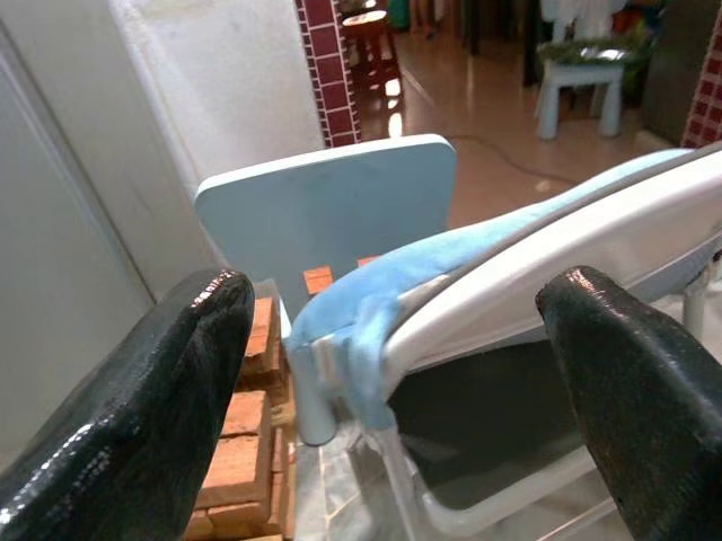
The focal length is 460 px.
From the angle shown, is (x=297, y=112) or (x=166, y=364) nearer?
(x=166, y=364)

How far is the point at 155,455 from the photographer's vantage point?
0.06m

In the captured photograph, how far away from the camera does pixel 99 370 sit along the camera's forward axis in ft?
0.21

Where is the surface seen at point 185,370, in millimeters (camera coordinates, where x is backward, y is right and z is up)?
(-68, -26, -16)

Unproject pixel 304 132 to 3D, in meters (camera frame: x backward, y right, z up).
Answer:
(-0.932, -0.111, 0.271)

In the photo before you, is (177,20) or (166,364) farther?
(177,20)

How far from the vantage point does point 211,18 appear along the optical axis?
796 millimetres

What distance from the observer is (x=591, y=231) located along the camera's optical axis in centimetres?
29.5

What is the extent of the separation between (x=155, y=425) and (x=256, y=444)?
825 millimetres

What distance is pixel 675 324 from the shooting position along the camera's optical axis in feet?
0.25

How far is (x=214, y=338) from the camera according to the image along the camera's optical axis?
0.260 feet

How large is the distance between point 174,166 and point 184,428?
0.81 meters

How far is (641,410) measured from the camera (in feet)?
0.23

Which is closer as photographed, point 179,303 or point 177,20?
point 179,303

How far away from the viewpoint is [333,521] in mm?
824

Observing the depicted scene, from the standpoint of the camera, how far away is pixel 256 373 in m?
0.95

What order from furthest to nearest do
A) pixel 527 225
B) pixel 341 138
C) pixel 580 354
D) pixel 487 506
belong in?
1. pixel 341 138
2. pixel 487 506
3. pixel 527 225
4. pixel 580 354

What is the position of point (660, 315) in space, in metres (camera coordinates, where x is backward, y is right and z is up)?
(-0.076, 0.051, -0.009)

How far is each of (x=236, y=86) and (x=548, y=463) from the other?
0.80 meters

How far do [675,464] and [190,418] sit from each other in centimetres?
7.1

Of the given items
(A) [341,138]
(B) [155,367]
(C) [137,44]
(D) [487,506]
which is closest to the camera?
(B) [155,367]
